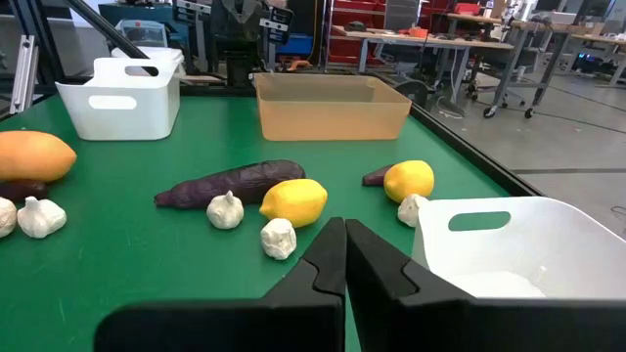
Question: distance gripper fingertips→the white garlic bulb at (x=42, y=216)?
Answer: 0.309 meters.

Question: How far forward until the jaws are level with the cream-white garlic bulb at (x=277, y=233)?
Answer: 0.146 meters.

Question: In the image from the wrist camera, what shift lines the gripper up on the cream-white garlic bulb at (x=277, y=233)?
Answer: 0.044 meters left / 0.087 meters down.

